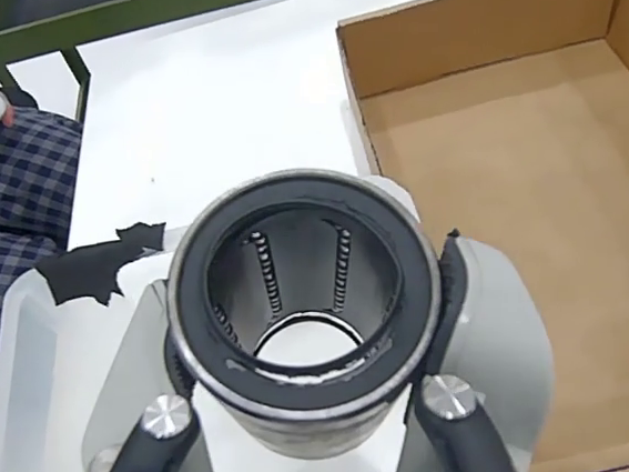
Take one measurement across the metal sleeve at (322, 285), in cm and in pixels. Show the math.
Real span ≈ 5.4 cm
Endpoints: (215, 397), (401, 203)
Span in pixels = sqrt((401 - 215)^2 + (397 - 203)^2) = 269 px
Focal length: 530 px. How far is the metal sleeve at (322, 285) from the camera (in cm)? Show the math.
Distance = focal length * real span / span in pixels = 530 * 5.4 / 269 = 10.6 cm
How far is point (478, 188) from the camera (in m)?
0.35
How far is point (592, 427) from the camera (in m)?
0.26
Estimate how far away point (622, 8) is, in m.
0.38
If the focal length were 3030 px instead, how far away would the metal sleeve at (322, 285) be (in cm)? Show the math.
Distance = focal length * real span / span in pixels = 3030 * 5.4 / 269 = 60.8 cm
